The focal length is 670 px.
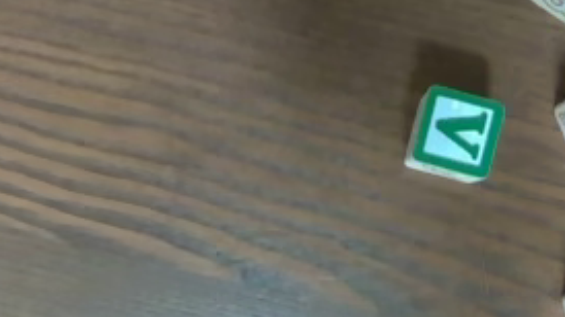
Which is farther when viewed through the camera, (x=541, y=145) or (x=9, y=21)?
(x=9, y=21)

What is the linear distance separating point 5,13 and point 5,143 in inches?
2.20

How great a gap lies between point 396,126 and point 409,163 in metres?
0.021

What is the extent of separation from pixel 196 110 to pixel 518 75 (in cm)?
13.9

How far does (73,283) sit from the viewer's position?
29.1cm

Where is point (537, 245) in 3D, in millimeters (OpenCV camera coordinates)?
(109, 37, 275)

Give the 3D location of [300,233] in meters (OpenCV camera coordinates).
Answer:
(0.008, 0.032, 0.285)

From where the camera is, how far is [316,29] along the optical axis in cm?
29.3

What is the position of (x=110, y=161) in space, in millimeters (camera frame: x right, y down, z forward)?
(-72, 2, 295)

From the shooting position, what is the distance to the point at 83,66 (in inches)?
11.81

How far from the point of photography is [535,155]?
27.9 cm

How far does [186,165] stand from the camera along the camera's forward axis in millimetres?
292

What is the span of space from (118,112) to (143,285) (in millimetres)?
75

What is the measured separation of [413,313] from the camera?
277mm

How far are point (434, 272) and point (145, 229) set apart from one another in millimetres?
124

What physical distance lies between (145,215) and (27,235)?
0.051 m

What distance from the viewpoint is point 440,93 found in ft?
0.836

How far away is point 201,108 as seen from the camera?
29.4 cm

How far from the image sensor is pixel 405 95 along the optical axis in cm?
28.7

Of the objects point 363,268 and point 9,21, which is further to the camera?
point 9,21

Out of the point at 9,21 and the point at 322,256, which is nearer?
the point at 322,256
